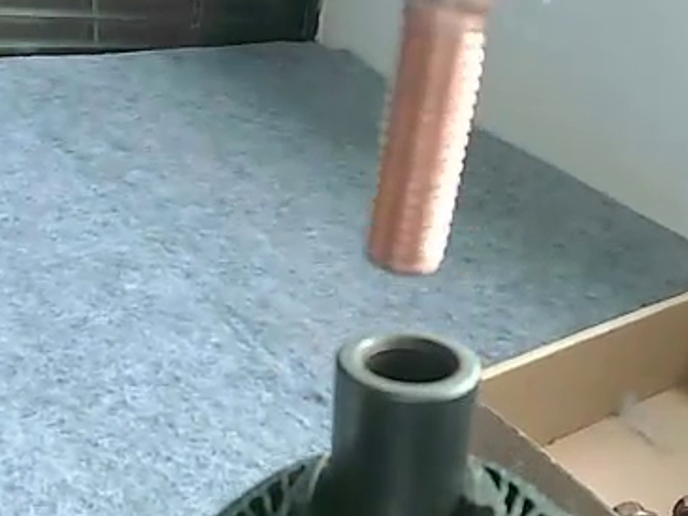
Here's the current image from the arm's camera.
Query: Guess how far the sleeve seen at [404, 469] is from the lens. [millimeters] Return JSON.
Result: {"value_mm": 101}
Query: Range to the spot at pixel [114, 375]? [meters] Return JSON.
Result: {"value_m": 0.342}
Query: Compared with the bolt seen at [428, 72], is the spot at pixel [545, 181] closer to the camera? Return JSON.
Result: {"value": false}
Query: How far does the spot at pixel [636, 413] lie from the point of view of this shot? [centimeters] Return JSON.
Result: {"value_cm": 35.0}
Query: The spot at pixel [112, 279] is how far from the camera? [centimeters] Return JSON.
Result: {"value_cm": 40.4}
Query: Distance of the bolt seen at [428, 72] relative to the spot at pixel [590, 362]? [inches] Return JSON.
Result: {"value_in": 10.1}
